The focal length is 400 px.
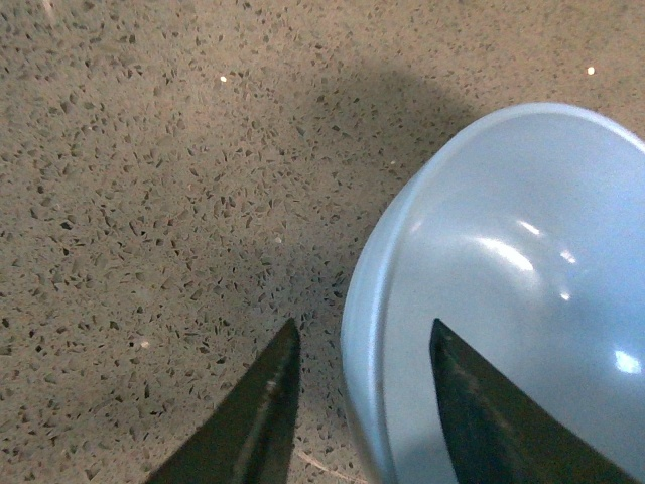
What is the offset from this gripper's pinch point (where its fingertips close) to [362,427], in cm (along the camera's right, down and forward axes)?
(-0.1, 1.2, -2.8)

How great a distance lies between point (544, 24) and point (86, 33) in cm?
20.9

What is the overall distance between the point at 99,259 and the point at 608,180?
0.513 ft

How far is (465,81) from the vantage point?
178 mm

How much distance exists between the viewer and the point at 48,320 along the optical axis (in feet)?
0.341

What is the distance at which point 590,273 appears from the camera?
5.67 inches

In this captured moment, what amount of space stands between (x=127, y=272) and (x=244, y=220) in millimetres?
37

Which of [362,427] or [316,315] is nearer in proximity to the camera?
[362,427]

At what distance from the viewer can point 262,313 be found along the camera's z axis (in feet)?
0.411

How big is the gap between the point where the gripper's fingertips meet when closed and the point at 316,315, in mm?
32

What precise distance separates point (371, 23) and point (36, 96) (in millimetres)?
123

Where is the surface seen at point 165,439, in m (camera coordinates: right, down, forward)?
(-0.043, 0.052, 0.109)

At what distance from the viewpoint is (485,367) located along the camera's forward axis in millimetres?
79

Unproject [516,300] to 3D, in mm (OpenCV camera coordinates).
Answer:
(71, 19, 147)

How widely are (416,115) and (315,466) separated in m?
0.134

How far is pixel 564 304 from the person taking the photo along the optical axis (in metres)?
0.148

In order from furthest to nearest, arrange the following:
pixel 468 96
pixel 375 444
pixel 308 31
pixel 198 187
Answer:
pixel 468 96, pixel 308 31, pixel 198 187, pixel 375 444

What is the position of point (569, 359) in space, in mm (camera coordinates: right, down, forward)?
(91, 41, 146)

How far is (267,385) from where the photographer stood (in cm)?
7.5

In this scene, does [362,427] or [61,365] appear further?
[61,365]

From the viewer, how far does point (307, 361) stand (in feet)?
0.419

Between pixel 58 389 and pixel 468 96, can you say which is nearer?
pixel 58 389

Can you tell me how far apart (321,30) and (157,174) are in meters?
0.085

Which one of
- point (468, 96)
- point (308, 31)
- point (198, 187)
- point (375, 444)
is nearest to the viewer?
point (375, 444)

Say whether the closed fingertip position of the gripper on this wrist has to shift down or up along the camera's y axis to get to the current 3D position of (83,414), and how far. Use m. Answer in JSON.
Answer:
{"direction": "down", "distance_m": 0.022}

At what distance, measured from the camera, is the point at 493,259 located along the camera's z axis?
14.4cm

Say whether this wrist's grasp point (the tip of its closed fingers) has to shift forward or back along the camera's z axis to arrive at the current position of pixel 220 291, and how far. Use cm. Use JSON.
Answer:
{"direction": "forward", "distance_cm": 2.0}
